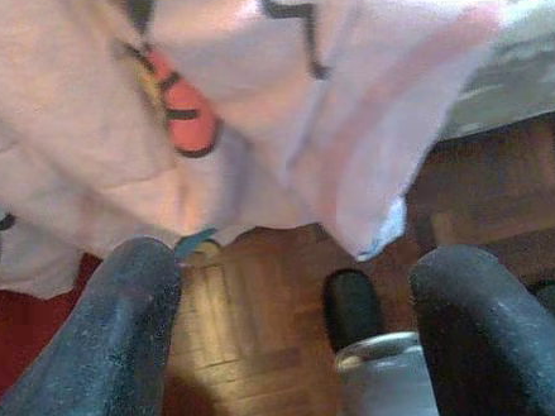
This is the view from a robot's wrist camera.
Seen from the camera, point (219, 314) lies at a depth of 67.7 cm.
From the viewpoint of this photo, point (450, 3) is 15.2 cm away.
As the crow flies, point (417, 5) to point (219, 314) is 57.4 cm.
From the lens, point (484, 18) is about 15.2 cm away.
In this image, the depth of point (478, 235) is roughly 68.6 cm.
